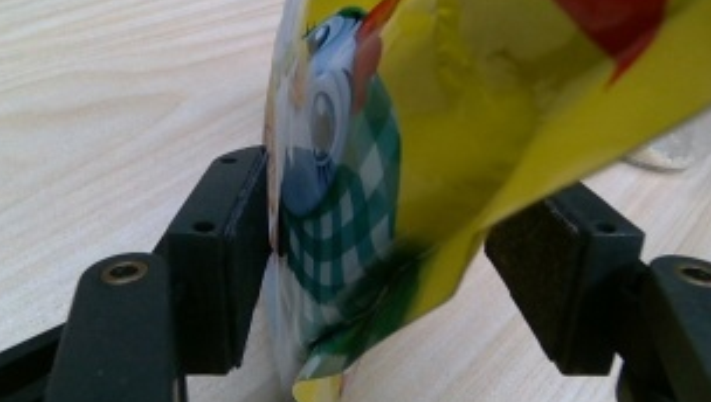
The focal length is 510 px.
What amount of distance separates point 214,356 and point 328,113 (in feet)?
0.137

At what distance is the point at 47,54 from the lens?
0.178 m

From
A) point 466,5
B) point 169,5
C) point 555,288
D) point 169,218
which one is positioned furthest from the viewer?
point 169,5

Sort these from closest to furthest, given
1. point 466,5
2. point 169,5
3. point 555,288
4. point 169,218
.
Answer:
point 466,5
point 555,288
point 169,218
point 169,5

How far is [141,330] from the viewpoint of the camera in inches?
2.37

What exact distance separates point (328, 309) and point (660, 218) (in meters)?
0.186

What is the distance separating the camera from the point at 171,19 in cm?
20.6

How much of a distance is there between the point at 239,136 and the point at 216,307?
0.110 meters

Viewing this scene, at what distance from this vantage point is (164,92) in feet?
0.593

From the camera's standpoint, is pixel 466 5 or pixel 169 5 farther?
pixel 169 5

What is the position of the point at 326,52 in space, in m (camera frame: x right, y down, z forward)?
(-0.004, -0.020, 0.067)

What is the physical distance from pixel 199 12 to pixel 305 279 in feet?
0.572

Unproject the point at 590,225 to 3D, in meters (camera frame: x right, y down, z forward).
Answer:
(0.036, 0.004, 0.078)

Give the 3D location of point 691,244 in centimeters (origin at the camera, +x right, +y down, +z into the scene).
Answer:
(13.4, 1.7, 20.4)

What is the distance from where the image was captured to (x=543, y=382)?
0.150 m

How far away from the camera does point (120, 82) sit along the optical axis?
178mm

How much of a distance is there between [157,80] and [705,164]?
246 millimetres

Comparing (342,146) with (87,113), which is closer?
(342,146)

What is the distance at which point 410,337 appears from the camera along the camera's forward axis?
0.147m

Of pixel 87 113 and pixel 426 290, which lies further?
pixel 87 113

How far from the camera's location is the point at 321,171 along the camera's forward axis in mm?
69

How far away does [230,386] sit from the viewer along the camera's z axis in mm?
126

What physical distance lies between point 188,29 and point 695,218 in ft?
0.739
